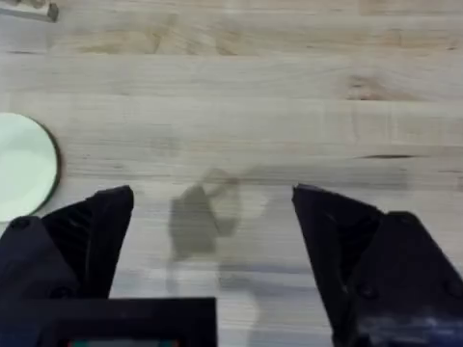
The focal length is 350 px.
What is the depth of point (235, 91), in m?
0.373
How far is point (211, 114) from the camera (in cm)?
37.2
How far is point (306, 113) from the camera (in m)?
0.367
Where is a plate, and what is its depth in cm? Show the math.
Pixel: (4, 166)
Endpoints: (4, 113), (4, 222)
Size in pixels = 222 - 113 = 109 px
True size ~ 11.7 cm
Distance = focal length * true size / size in pixels = 350 * 11.7 / 109 = 37.6 cm
